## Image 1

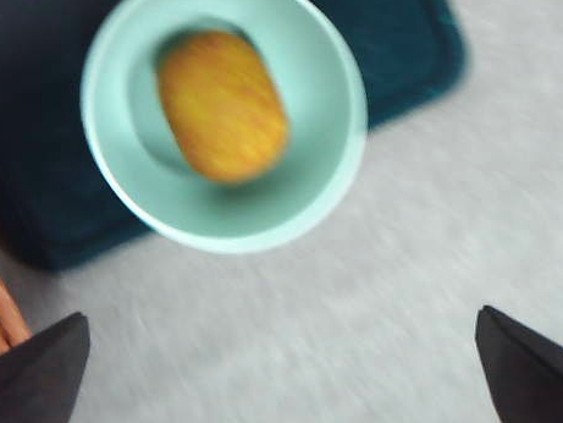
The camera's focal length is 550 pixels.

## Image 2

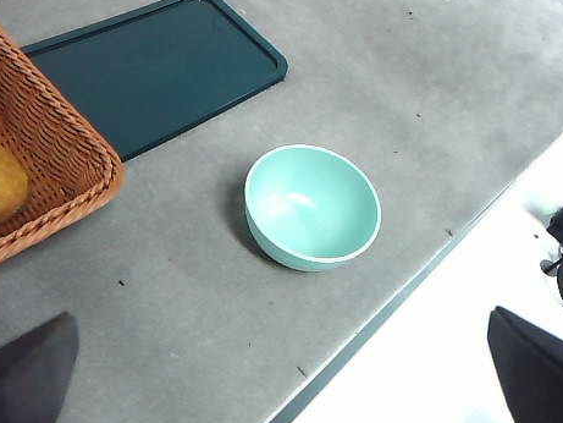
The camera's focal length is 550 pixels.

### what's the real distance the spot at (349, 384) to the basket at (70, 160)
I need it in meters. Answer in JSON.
{"estimate_m": 0.287}

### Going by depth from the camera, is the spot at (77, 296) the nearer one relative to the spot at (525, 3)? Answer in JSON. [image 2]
{"estimate": true}

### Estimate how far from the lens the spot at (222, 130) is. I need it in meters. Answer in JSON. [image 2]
{"estimate_m": 0.561}

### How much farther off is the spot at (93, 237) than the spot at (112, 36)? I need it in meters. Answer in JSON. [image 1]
{"estimate_m": 0.052}

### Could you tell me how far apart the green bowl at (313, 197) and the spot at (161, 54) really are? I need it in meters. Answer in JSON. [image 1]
{"estimate_m": 0.104}

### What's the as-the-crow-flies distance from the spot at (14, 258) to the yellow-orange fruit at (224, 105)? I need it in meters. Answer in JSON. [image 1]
{"estimate_m": 0.133}

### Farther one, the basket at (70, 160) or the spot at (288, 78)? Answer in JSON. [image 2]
{"estimate": "spot at (288, 78)"}

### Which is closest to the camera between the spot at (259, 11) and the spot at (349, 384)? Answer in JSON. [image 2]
{"estimate": "spot at (349, 384)"}

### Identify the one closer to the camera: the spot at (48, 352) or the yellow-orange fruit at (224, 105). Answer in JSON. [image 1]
{"estimate": "spot at (48, 352)"}

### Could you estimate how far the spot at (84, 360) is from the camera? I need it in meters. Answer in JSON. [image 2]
{"estimate_m": 0.406}

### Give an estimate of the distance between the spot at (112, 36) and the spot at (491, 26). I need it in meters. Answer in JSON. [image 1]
{"estimate_m": 0.220}

